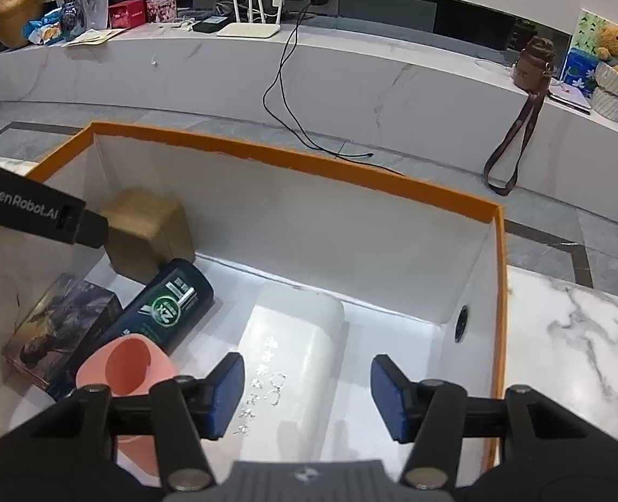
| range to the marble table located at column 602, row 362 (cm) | 26 |
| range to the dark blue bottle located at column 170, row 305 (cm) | 25 |
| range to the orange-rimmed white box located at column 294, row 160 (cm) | 23 |
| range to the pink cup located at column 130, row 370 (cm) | 18 |
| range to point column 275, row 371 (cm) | 22 |
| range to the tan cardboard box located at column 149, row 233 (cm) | 26 |
